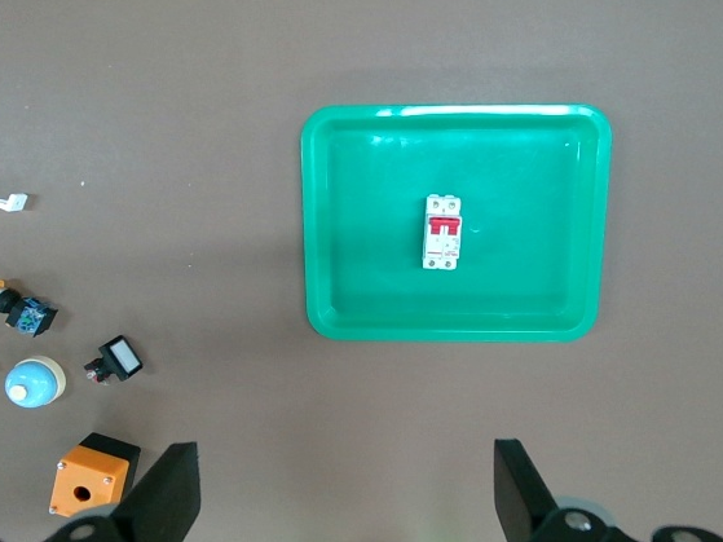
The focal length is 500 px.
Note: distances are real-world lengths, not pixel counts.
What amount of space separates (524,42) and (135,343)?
58.1cm

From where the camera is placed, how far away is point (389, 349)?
24.02 inches

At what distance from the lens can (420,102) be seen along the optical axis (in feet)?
1.79

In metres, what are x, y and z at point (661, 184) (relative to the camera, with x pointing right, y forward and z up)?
(0.333, 0.539, 0.096)

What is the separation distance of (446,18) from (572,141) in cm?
18.9

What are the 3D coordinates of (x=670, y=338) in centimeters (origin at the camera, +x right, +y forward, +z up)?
(36.5, 57.4, -7.9)

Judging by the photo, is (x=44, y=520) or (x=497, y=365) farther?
(x=44, y=520)

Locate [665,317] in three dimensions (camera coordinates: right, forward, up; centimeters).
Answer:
(35.6, 57.0, -5.5)

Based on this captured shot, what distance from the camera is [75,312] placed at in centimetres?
63.9

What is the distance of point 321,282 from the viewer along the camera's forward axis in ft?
1.92

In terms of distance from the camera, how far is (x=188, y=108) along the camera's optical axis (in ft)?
1.87

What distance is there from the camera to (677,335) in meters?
0.57

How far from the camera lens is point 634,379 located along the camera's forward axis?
0.59 m

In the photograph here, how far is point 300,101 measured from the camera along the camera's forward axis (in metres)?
0.56

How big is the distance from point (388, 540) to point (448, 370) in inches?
10.07

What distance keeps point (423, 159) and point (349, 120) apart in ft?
0.30

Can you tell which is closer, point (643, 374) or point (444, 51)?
point (444, 51)

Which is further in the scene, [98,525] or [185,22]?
[185,22]

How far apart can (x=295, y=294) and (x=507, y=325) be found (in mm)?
253

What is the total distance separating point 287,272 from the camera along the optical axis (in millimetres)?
602

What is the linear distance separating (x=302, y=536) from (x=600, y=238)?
1.776ft

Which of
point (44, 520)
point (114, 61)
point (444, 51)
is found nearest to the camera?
point (444, 51)

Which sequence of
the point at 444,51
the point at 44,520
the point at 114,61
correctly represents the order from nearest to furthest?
1. the point at 444,51
2. the point at 114,61
3. the point at 44,520
